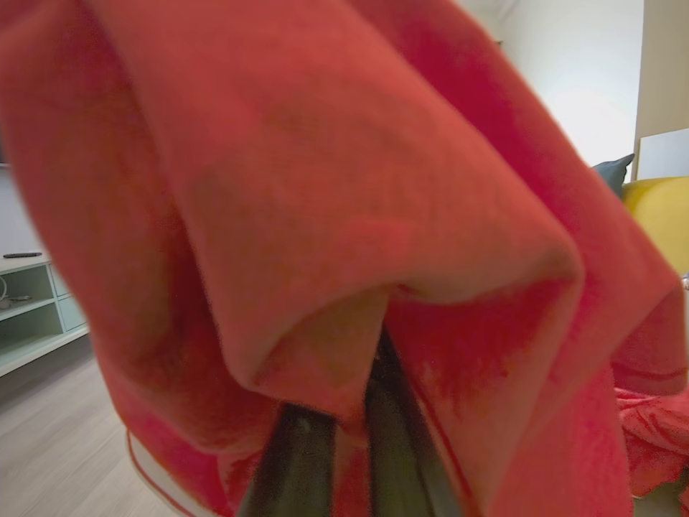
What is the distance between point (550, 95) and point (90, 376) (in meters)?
3.121

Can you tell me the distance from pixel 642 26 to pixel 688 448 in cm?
219.4

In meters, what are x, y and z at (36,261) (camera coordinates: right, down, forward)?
(-1.143, 0.012, 1.311)

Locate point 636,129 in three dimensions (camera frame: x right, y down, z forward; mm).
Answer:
(1449, -640, 1713)

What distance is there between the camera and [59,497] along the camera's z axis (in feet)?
2.705

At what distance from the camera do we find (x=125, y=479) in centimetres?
87.3

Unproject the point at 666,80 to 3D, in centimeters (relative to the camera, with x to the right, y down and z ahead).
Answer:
(157.4, -87.0, 166.0)

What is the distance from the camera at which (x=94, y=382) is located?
1.386m

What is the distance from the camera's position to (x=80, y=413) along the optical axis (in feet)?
3.877

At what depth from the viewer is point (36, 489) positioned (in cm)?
85.0

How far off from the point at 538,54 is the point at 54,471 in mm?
3433

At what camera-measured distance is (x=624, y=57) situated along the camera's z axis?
1.746 metres

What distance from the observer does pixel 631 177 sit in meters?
1.627

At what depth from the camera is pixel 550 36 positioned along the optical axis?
2.385m

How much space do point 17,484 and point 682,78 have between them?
9.763 feet

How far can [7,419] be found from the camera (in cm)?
115.6
